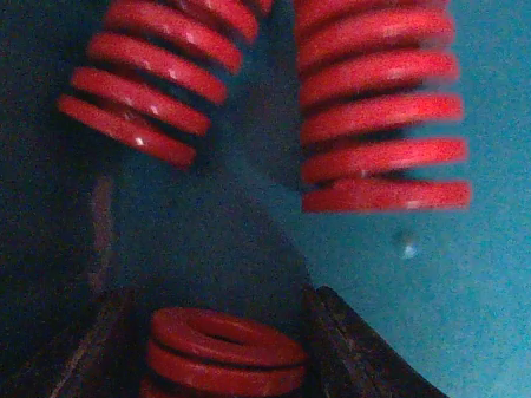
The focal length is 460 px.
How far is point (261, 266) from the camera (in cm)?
10.0
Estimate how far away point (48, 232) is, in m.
0.092
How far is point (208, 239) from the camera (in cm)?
10.3
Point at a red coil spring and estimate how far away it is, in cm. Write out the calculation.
Position in the image: (374, 26)
Edge pixels: (298, 66), (453, 57)
Size in pixels = sqrt((453 - 298)^2 + (66 - 57)^2) = 155 px
Real size: about 2.6 cm
Distance from the camera = focal length * real size / size in pixels = 460 * 2.6 / 155 = 7.7 cm
